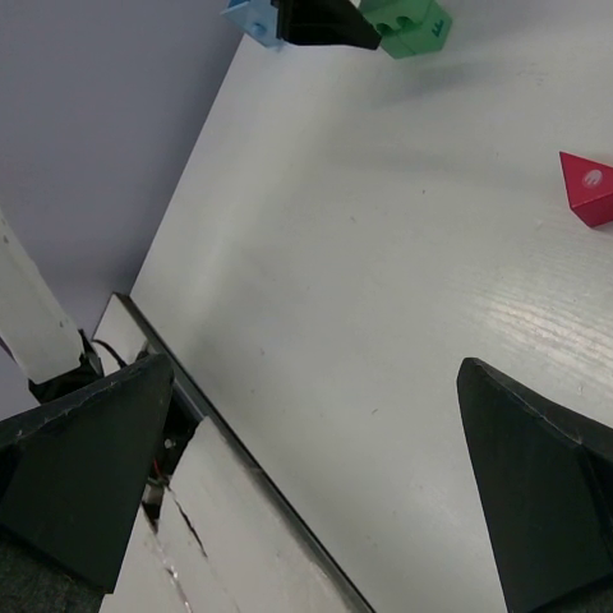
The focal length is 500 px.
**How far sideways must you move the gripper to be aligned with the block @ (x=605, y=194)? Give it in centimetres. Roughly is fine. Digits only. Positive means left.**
-15

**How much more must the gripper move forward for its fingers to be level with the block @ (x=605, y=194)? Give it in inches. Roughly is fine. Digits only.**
5

